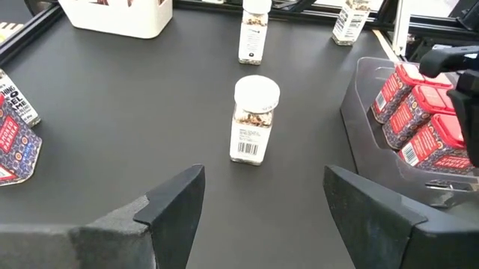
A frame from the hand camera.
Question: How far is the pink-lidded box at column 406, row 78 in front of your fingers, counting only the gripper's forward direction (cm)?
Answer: Roughly 22.9 centimeters

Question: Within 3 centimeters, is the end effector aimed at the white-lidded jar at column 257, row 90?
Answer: Yes

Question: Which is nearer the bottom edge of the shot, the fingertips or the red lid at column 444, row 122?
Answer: The fingertips

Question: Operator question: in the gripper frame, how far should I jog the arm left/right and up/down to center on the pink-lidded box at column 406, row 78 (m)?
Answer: 0.207 meters right, 0.021 meters up

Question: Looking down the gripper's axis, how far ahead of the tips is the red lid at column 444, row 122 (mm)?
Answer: Roughly 161 millimeters

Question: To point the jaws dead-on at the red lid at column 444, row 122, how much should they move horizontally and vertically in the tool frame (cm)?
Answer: 21.6 centimeters right, 2.1 centimeters down

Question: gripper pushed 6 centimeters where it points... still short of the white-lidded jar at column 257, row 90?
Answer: Yes

